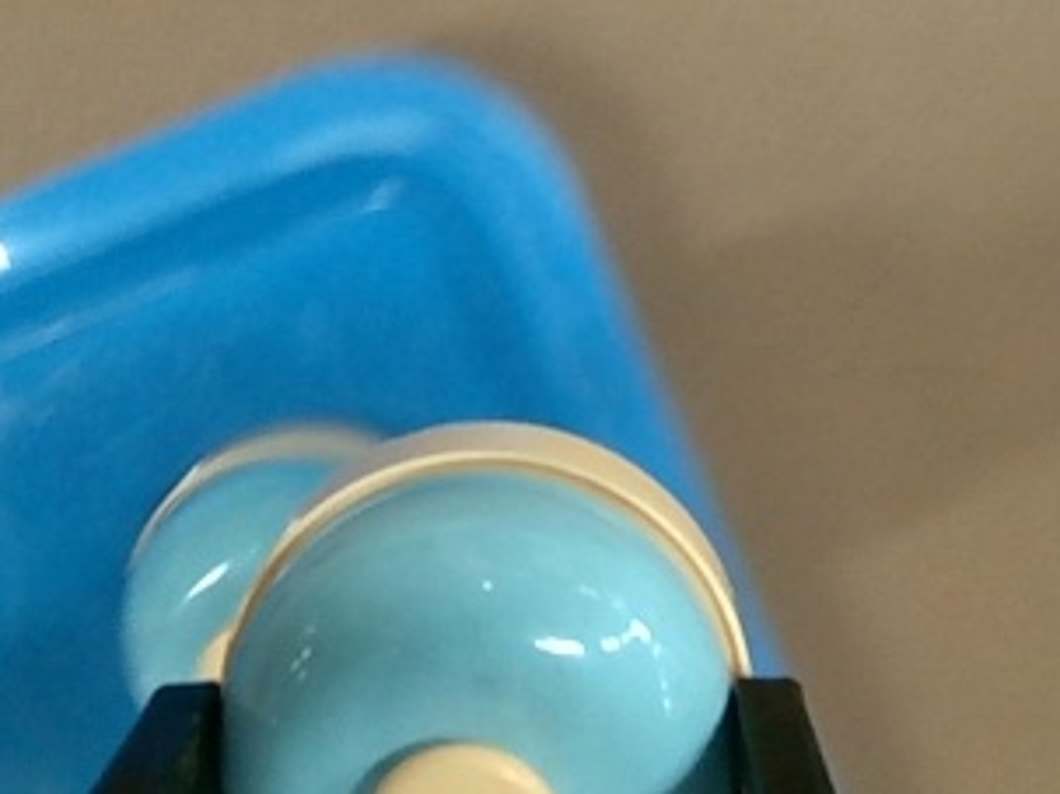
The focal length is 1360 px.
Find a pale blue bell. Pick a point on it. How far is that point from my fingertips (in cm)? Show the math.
Where the fingertips would meet: pixel (475, 739), depth ≈ 16.4 cm
Pale blue bell: pixel (460, 767), depth ≈ 12.7 cm
Ahead = object depth - fingertip depth = 12.7 - 16.4 = -3.7 cm
Right of the fingertips ≈ 0.1 cm
Down from the fingertips ≈ -1.1 cm
Distance = sqrt(ahead^2 + right^2 + down^2) = sqrt((-3.7)^2 + 0.1^2 + (-1.1)^2) = 3.9 cm
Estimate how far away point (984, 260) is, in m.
0.261
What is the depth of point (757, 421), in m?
0.265
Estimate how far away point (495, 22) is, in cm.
25.7
